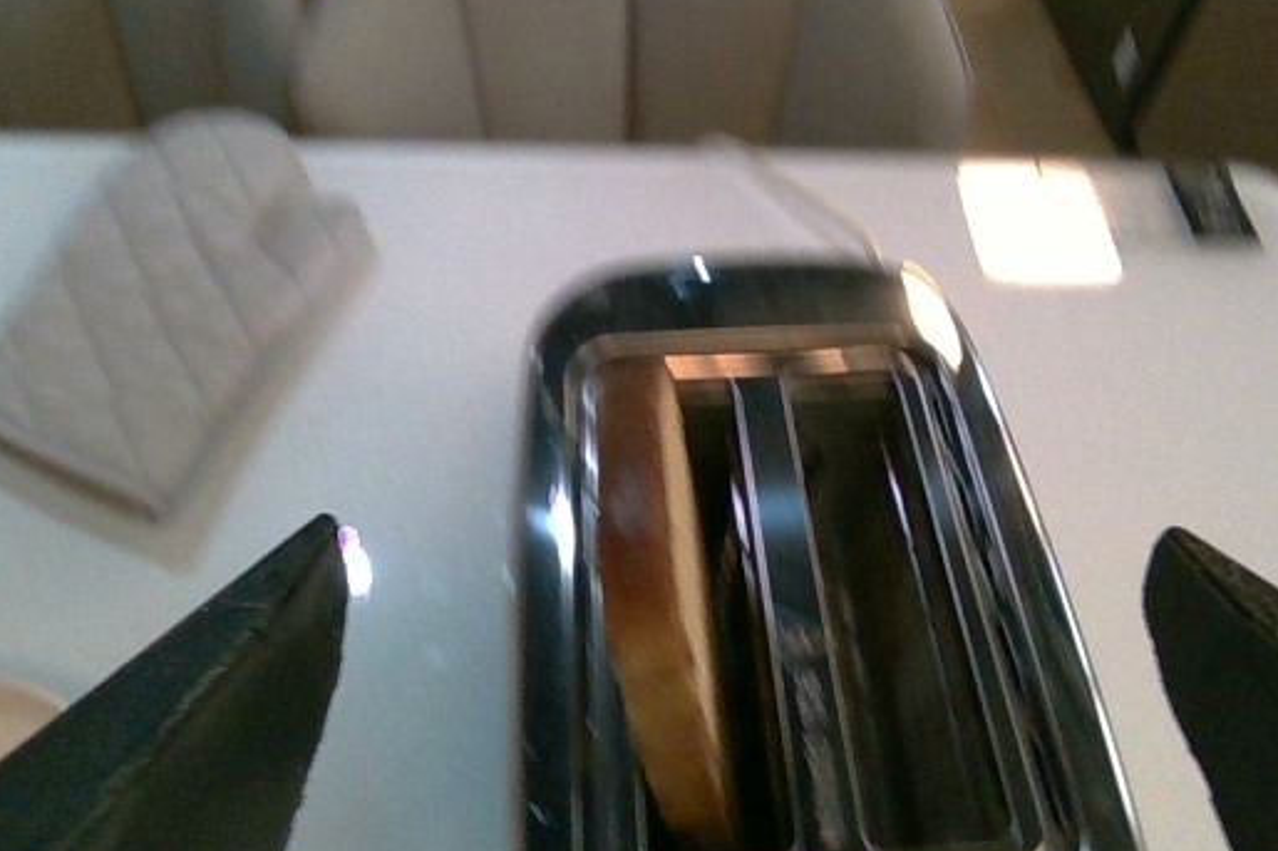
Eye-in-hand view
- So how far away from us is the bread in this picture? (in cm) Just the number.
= 23.3
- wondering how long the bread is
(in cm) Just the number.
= 14.0
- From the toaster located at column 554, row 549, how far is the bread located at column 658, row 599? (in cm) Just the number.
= 5.9
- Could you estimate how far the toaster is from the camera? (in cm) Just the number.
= 28.4
